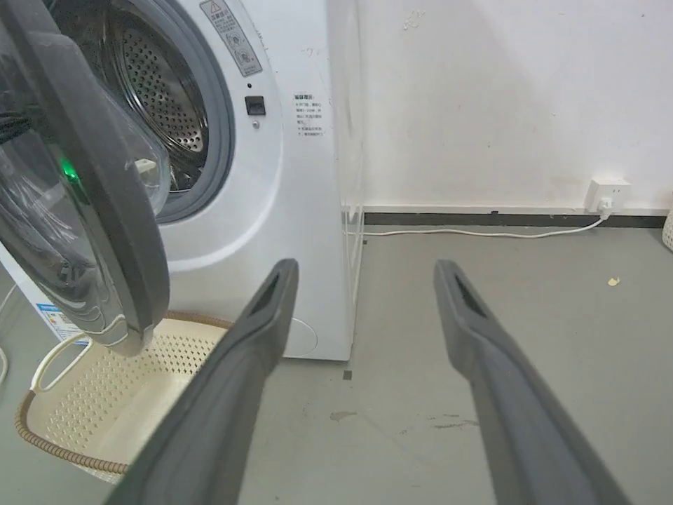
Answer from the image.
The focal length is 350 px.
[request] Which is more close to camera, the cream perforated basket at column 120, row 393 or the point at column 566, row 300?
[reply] cream perforated basket at column 120, row 393
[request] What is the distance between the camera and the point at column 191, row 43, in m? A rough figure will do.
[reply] 0.39
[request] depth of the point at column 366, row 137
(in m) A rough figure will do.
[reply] 0.97
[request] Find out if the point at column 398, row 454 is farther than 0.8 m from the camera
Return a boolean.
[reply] false
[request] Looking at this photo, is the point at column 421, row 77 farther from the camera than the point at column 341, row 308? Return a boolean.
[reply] true
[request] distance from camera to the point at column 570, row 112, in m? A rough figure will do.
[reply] 0.85
